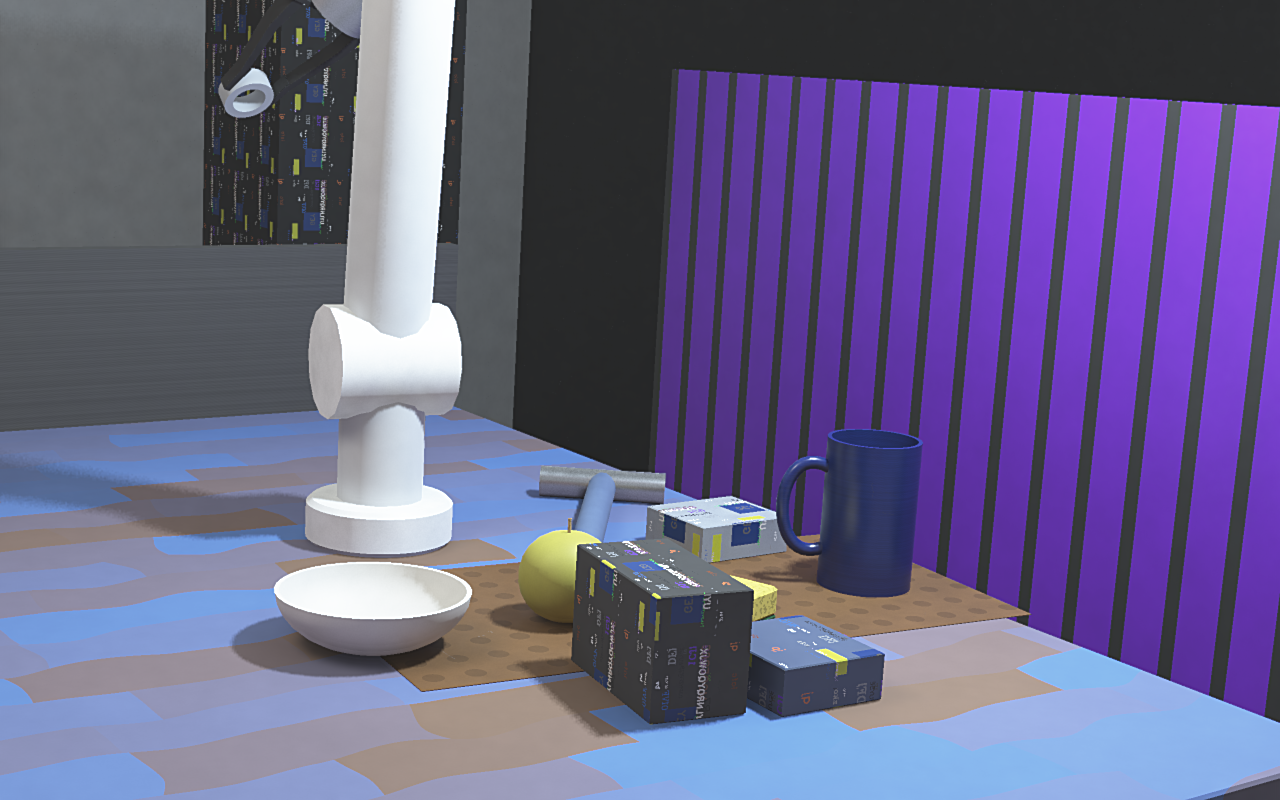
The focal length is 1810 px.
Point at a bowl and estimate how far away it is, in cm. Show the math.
Pixel: (372, 600)
Endpoints: (279, 609), (467, 609)
Size in the image = 467 - 279 = 188 px
True size ≈ 11.8 cm
Distance = focal length · true size / size in the image = 1810 · 11.8 / 188 = 113.6 cm
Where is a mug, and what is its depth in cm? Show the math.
Pixel: (861, 511)
Endpoints: (839, 592), (853, 429)
Size in the image = √((853 - 839)² + (592 - 429)²) = 164 px
True size ≈ 12.9 cm
Distance = focal length · true size / size in the image = 1810 · 12.9 / 164 = 142.4 cm
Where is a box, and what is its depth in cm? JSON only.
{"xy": [662, 629], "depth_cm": 105.8}
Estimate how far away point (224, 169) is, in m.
2.610
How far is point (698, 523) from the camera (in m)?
1.421
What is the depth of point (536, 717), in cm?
107.1
